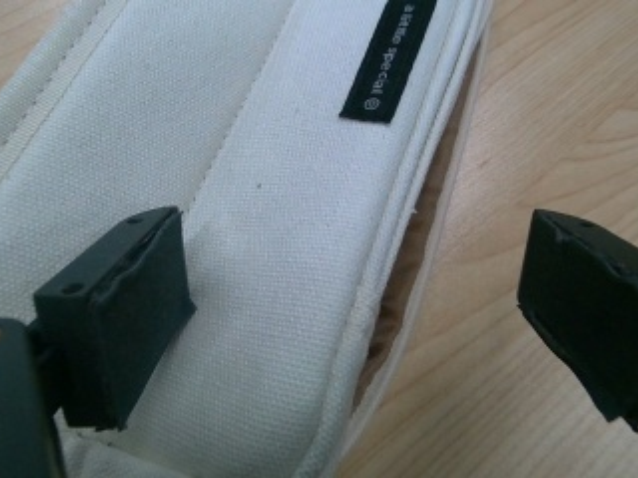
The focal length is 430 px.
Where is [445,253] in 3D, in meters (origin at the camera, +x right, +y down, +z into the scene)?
(0.040, 0.005, 0.134)

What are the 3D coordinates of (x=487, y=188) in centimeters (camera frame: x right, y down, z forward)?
(5.6, -1.7, 14.3)

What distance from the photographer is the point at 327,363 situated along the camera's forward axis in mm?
96

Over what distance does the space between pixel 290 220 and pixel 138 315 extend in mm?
47

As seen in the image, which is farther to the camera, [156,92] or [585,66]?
[585,66]

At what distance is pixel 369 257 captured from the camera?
0.339 feet

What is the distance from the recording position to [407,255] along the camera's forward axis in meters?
0.132

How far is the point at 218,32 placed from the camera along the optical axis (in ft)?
0.464

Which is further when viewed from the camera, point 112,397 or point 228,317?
point 228,317

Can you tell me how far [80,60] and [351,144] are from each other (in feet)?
0.281

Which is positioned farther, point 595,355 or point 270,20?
point 270,20

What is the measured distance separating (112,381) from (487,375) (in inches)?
3.88

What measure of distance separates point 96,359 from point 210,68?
3.97 inches

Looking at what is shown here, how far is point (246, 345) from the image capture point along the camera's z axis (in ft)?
0.329

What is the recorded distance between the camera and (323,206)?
0.112 meters

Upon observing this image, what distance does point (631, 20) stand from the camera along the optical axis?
0.175m

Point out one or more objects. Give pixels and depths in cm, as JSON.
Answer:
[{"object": "case", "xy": [284, 200], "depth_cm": 11.7}]

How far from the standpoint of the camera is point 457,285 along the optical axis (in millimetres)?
131
